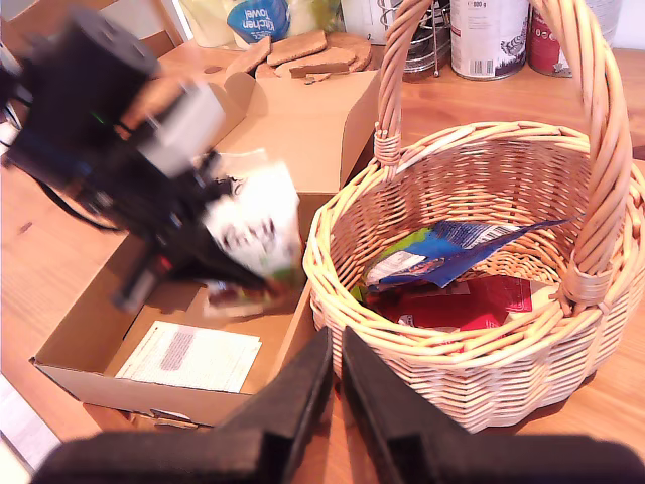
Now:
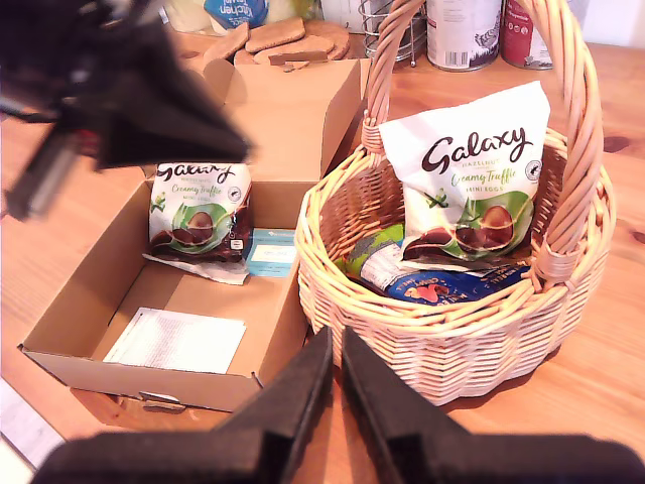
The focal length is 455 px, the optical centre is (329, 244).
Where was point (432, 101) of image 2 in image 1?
[456, 110]
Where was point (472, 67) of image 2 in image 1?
[498, 75]
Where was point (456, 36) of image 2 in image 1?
[480, 44]
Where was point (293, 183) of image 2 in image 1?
[311, 195]
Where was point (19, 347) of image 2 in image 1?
[31, 360]
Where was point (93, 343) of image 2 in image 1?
[106, 358]
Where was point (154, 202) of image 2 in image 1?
hidden
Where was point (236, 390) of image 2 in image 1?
hidden
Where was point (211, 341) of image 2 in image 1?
[224, 357]
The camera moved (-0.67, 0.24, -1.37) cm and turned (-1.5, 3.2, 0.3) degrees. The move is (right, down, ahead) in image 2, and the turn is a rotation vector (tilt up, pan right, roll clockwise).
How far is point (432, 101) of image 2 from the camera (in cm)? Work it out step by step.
Match in image 1: (456, 110)
Lens distortion: small
With the camera's turn undone = (456, 110) rotated by (1.5, -3.2, -0.3) degrees = (429, 98)
Shift in x = 429 - 432 = -3 px, too small to triangulate
Depth by eye: about 60.0 cm
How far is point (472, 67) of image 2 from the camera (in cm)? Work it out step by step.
Match in image 1: (498, 75)
Lens distortion: small
With the camera's turn undone = (498, 75) rotated by (1.5, -3.2, -0.3) degrees = (470, 64)
Shift in y = 64 - 67 = -3 px, too small to triangulate
Depth by eye: about 63.3 cm
